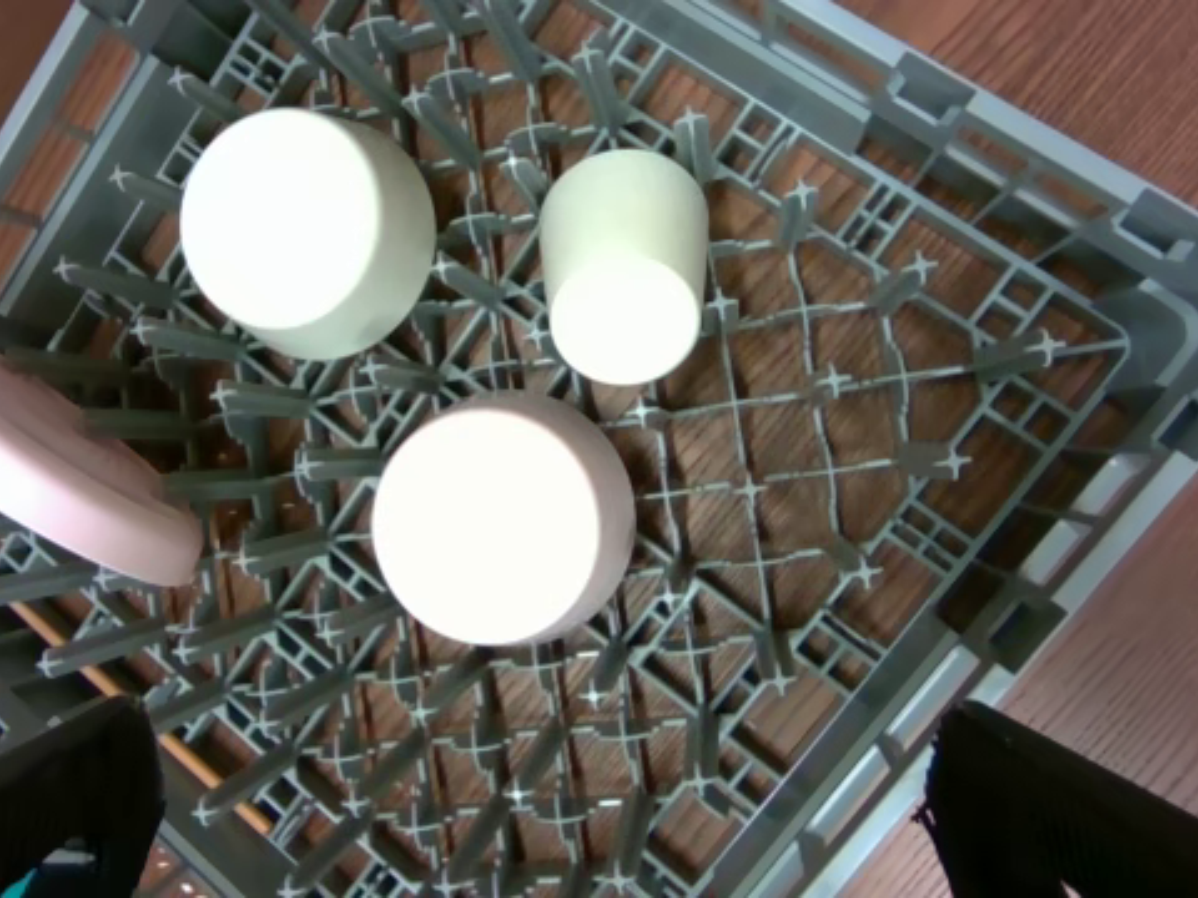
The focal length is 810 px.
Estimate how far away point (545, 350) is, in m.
0.41
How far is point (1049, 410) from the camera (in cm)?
36.2
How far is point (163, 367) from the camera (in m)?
0.45
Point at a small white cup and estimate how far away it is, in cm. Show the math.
Location: (308, 225)
Opposite edges: (203, 152), (412, 301)
Size in the image = √((412 − 203)² + (301 − 152)²) = 257 px
True size ≈ 11.3 cm
Distance = focal length × true size ÷ size in the image = 810 × 11.3 ÷ 257 = 35.6 cm
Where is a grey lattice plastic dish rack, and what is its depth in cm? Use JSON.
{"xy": [707, 762], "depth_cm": 36.8}
